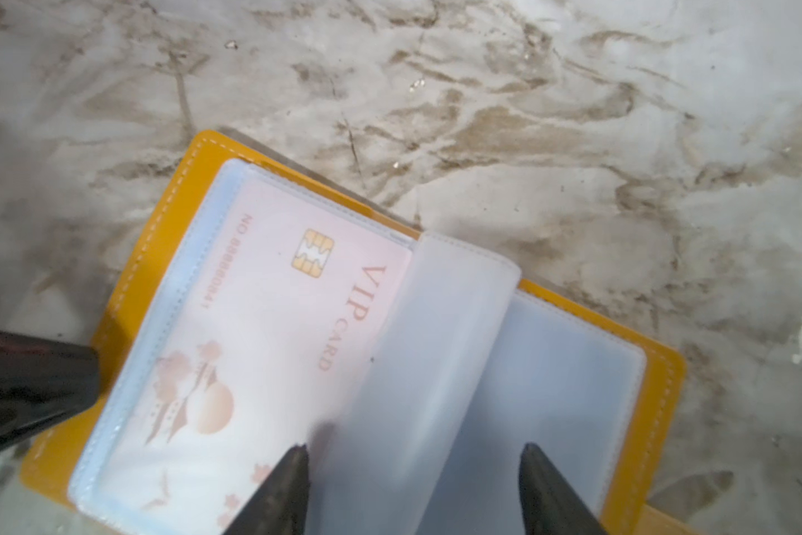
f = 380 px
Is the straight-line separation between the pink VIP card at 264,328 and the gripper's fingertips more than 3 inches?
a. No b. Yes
a.
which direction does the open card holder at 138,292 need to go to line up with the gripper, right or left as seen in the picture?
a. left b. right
b.
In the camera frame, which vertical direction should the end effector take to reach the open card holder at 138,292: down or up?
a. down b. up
b.
